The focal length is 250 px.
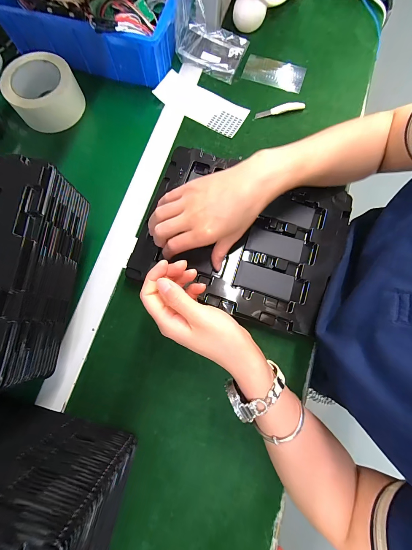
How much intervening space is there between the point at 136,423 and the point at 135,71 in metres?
0.551

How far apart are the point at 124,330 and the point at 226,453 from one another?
0.680 ft

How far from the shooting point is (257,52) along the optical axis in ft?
1.503

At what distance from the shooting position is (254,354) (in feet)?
0.797

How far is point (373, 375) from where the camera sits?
225mm

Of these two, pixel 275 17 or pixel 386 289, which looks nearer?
pixel 386 289

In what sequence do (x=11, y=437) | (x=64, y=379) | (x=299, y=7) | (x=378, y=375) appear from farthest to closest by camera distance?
1. (x=299, y=7)
2. (x=64, y=379)
3. (x=11, y=437)
4. (x=378, y=375)

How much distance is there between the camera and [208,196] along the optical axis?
0.279 m

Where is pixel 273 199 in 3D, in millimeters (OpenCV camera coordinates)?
(77, -87, 284)

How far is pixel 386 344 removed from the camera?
0.742ft

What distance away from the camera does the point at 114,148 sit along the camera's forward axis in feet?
1.518

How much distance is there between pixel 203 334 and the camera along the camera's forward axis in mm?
230

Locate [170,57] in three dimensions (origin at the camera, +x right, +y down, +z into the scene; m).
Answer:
(-0.063, -0.383, 0.423)

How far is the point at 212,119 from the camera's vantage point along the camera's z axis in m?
0.424

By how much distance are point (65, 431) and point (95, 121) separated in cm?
48.2

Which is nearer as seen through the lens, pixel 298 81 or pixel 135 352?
pixel 135 352

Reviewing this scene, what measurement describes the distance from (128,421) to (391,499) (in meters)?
0.285

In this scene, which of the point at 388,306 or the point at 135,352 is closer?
the point at 388,306

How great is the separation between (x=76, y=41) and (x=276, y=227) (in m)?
0.442

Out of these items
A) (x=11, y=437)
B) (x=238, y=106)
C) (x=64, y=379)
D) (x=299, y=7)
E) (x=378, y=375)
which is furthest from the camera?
(x=299, y=7)

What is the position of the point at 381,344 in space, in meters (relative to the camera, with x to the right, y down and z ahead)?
(0.159, 0.063, 0.230)

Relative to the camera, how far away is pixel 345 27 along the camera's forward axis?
1.506ft

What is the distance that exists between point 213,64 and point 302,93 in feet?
0.554
